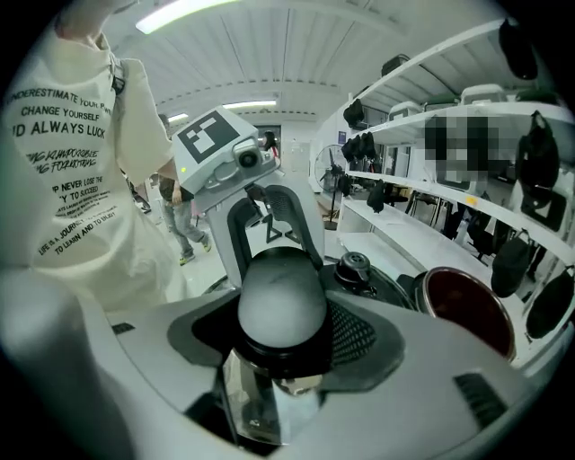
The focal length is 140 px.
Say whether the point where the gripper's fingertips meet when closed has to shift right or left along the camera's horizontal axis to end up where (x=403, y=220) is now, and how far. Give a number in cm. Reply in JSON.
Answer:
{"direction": "right", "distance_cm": 113.5}

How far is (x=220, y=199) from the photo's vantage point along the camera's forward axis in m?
0.14

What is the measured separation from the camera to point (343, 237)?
1802 mm

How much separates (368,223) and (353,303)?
238.1 centimetres

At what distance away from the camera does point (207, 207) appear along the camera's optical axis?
5.25 inches

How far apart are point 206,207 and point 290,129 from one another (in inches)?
194.34

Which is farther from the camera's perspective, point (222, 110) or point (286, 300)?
point (222, 110)

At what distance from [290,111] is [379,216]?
441.0cm

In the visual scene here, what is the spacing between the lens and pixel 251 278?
0.09 metres

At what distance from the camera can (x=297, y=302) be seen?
7.2 cm

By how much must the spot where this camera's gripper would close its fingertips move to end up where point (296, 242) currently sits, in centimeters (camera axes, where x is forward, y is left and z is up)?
(191.5, -17.3, -18.8)

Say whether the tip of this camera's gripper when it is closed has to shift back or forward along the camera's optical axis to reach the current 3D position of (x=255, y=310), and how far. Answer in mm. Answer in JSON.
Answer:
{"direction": "back", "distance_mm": 37}

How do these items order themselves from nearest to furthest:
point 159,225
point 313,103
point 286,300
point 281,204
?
1. point 286,300
2. point 281,204
3. point 159,225
4. point 313,103

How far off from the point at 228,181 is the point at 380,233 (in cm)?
216.1

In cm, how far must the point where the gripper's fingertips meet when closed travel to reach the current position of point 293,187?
9.8

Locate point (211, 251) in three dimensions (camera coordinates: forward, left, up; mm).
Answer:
(1776, 1040, -355)

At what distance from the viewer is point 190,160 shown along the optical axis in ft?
0.37

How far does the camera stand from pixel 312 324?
2.47 inches

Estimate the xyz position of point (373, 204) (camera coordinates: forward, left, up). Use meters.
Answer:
(0.987, -0.720, 0.177)

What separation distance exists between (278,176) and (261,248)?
1761 mm

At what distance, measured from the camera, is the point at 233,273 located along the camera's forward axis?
0.373 feet

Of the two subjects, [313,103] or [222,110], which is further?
[313,103]

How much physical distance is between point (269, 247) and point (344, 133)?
465.3 cm

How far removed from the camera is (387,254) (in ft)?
4.55

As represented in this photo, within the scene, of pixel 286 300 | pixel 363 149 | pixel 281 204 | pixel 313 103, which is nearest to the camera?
pixel 286 300

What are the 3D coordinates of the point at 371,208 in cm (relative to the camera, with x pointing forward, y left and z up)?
(134.4, -95.3, 19.0)

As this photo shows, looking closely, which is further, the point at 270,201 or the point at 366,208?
the point at 366,208
